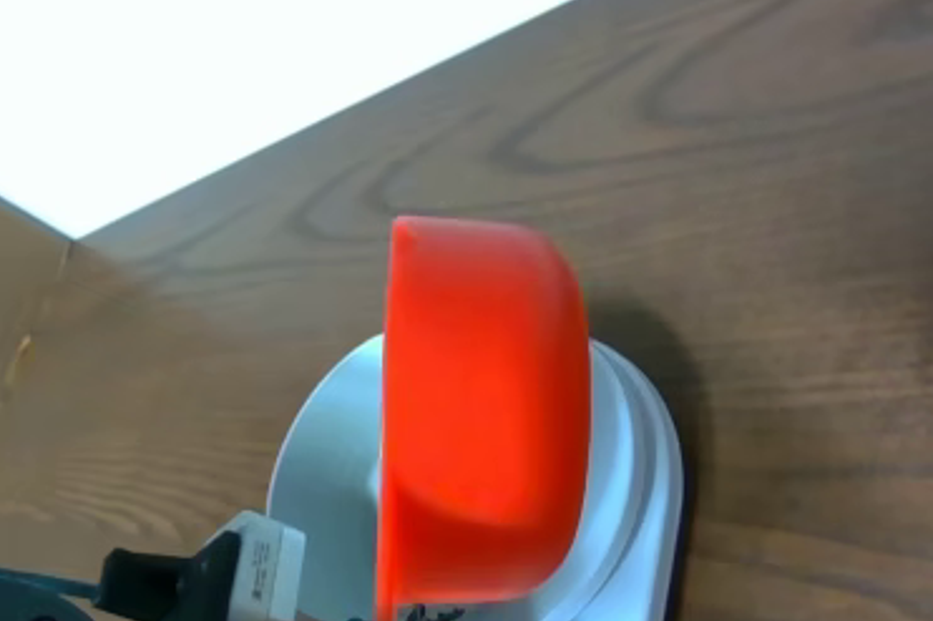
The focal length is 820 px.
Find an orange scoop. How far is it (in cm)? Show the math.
Location: (486, 335)
Edges: (479, 600), (492, 225)
Apparent size = √((492 - 479)² + (600 - 225)²) = 375 px
Physical size ≈ 4.7 cm
Distance from the camera = focal length · physical size / apparent size = 820 · 4.7 / 375 = 10.3 cm
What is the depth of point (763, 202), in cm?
33.0
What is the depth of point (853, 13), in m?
0.336
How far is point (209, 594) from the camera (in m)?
0.252
